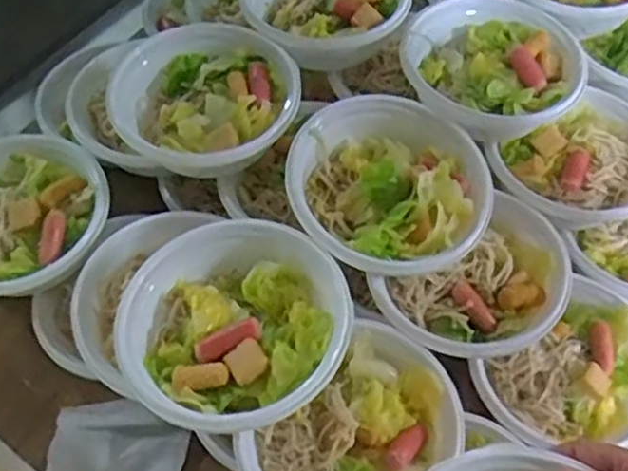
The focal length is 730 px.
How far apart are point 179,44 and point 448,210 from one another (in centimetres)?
29.9

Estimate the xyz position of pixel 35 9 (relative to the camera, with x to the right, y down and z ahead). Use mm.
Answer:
(-372, -302, 970)

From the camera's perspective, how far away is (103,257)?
0.612 meters

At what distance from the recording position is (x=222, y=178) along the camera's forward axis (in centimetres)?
64.9

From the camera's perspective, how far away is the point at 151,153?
61.5 cm

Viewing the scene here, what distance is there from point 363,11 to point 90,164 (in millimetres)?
293

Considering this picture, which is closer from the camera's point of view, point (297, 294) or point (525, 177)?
point (297, 294)

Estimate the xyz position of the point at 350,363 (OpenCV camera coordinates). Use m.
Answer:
(0.029, 0.102, 0.582)

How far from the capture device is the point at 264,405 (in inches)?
19.90

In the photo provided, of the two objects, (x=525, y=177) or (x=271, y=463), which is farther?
(x=525, y=177)

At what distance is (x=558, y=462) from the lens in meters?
0.428

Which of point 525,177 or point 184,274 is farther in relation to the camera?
point 525,177

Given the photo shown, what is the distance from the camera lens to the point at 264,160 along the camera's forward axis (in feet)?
2.282

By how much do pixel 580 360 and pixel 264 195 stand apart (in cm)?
31.7

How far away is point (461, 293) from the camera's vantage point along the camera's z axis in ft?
2.026

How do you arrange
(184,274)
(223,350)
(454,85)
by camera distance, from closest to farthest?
(223,350) < (184,274) < (454,85)

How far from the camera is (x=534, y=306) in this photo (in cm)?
61.8

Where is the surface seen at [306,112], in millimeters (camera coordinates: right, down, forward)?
(-8, -123, 721)

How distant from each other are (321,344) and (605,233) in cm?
35.0

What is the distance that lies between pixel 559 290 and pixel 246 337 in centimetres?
27.7

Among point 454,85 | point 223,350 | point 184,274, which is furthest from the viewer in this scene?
point 454,85

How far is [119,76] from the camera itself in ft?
2.028

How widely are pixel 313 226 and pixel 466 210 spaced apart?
0.429 feet
